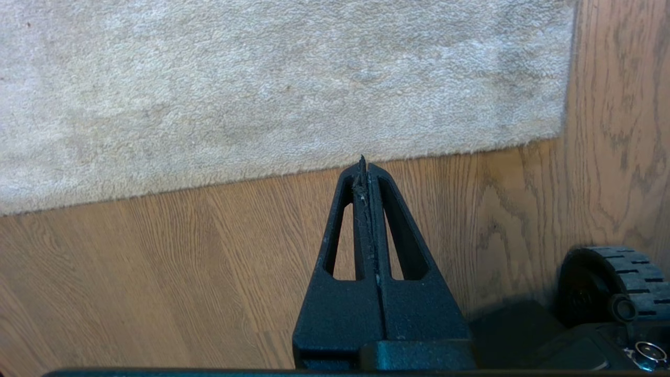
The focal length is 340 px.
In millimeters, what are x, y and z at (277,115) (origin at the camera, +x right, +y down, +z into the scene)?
(-74, -104, 436)

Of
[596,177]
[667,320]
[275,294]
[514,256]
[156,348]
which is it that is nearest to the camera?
[667,320]

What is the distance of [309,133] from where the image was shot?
1.453 feet

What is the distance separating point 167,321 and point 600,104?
746mm

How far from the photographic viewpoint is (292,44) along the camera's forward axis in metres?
0.401

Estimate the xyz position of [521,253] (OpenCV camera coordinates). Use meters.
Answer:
(0.286, 0.088, 0.517)

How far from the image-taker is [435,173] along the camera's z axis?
0.470 meters

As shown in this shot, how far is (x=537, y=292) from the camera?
544mm

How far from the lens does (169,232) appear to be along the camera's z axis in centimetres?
53.1

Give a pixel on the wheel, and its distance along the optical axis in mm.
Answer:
(612, 283), 418 mm

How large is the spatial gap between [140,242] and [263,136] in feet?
0.922

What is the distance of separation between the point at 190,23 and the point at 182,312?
468 millimetres

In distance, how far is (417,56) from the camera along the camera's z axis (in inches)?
15.73

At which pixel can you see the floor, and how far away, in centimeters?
(157, 262), 55.5 centimeters

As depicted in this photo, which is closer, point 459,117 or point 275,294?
point 459,117

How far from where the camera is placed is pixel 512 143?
42.5 cm

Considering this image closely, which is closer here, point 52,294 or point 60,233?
point 60,233

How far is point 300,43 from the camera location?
0.400 m

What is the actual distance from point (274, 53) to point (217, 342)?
1.665ft
